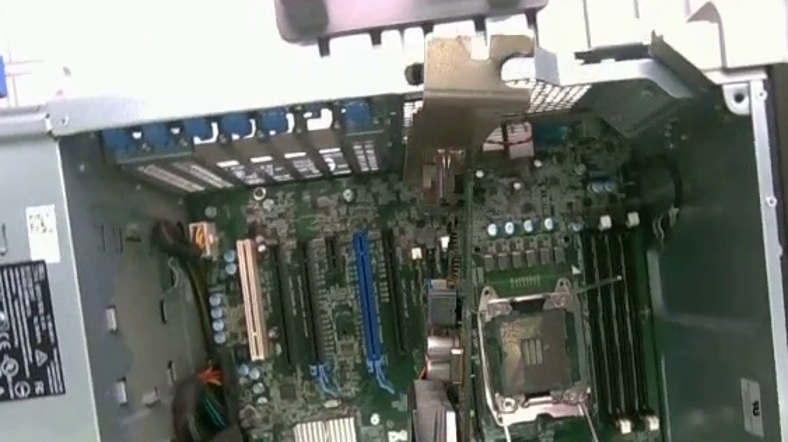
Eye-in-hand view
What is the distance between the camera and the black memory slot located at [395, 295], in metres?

0.397

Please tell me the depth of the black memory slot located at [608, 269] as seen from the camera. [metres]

0.403

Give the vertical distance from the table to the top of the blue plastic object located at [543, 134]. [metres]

0.023

